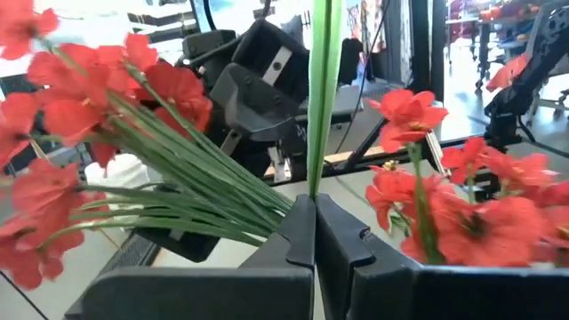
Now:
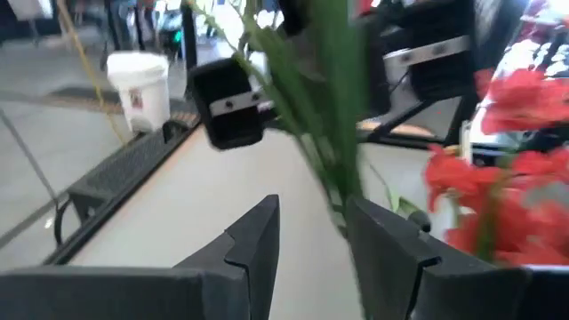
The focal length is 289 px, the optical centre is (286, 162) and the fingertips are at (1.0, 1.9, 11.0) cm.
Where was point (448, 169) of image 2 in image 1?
[387, 185]
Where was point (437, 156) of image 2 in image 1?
[378, 174]
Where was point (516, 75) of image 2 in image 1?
[394, 95]
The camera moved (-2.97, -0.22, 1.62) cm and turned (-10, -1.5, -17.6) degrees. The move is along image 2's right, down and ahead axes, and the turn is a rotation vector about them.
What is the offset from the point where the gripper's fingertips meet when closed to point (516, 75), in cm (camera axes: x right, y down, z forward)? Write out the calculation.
Same point in image 1: (394, 95)
Lens distortion: small
Corrected for the turn = (394, 95) rotated by (10, 1.5, 17.6) degrees = (432, 79)
Parallax in x = 432 − 516 = -84 px
Pixels from centre = 432 − 286 = 146 px
Depth = (focal length × move right − pixels from centre × move ahead) ÷ parallax = (289 × (-2.97) − 146 × 1.62) ÷ (-84) = (-858.33 − 236.52) ÷ (-84) = -1094.85 ÷ (-84) = 13.0 cm
Right of the camera = (x − centre x) × depth ÷ focal length = (516 − 286) × 13.0 ÷ 289 = 10.3 cm
Down from the camera = (y − centre y) × depth ÷ focal length = (75 − 162) × 13.0 ÷ 289 = -3.9 cm
From the fingertips = (right, down, depth) − fingertips = (10.3, -3.9, 13.0) − (1.0, 1.9, 11.0) = (9.3, -5.8, 2.0) cm
If I closed now, would that point be between the fingertips? no
